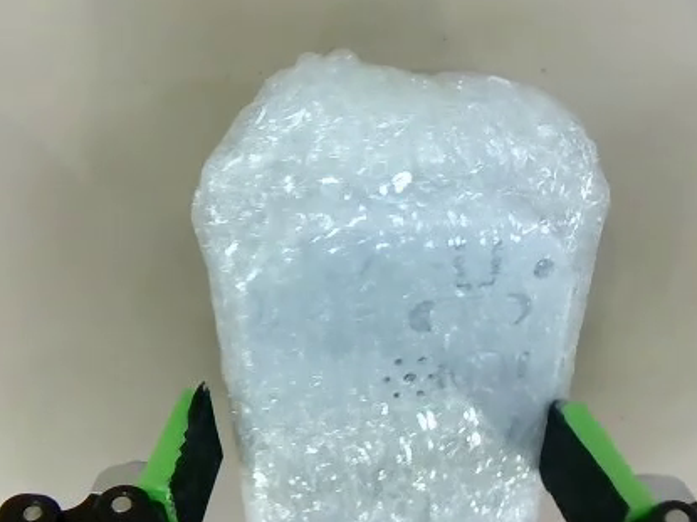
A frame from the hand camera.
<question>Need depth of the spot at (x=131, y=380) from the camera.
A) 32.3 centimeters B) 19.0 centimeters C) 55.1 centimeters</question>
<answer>B</answer>
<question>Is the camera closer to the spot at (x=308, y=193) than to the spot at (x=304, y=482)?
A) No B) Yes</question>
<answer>B</answer>
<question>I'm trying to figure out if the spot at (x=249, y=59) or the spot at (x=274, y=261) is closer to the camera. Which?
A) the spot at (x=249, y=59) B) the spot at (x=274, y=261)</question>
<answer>B</answer>
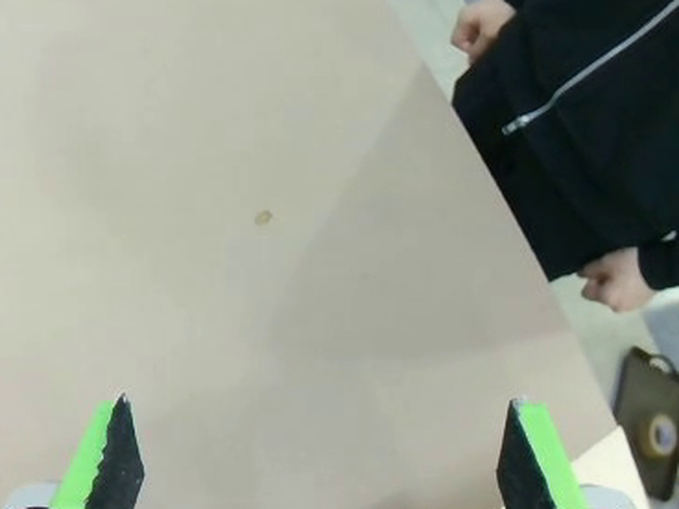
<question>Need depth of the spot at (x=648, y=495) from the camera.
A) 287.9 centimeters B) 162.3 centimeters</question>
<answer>B</answer>
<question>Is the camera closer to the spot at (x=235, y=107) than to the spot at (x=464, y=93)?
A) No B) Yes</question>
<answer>B</answer>
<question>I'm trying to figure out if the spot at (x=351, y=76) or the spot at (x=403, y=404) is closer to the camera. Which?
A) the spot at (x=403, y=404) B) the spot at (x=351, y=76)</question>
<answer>A</answer>
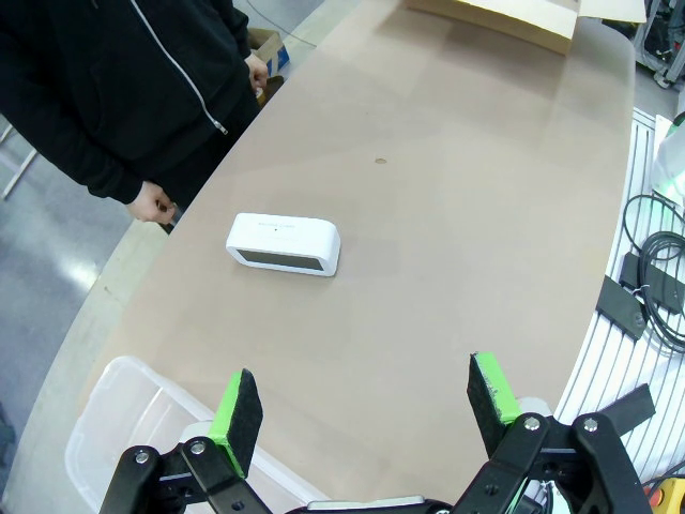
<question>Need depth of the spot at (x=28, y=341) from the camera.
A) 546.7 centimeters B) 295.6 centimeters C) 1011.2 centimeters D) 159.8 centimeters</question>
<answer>D</answer>
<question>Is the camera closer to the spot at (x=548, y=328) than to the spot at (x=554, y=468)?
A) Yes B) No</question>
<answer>B</answer>
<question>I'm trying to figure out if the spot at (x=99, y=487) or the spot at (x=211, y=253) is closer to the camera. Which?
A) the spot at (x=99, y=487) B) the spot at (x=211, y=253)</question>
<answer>A</answer>
